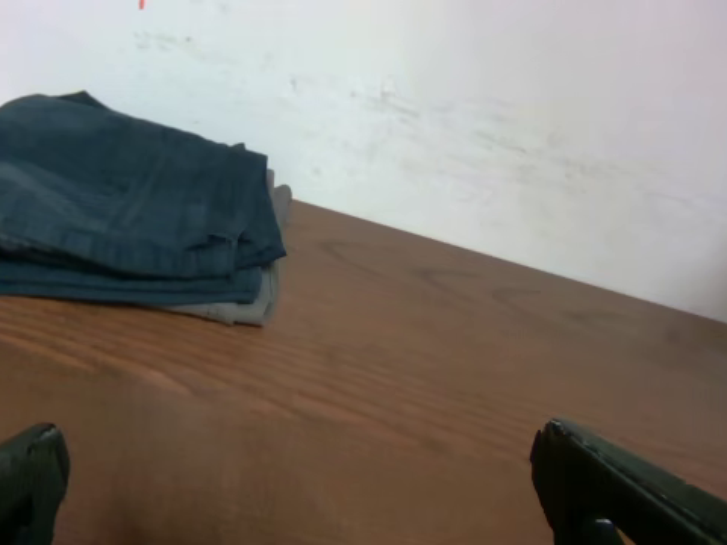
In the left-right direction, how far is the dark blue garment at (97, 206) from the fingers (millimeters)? 160 mm left
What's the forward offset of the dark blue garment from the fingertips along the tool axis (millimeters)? about 296 mm
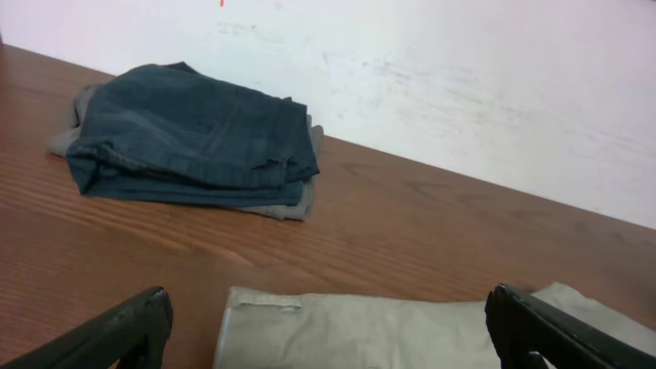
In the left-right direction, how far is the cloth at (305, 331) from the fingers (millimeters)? 19 mm left
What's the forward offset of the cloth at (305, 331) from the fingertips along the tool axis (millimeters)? about 116 mm
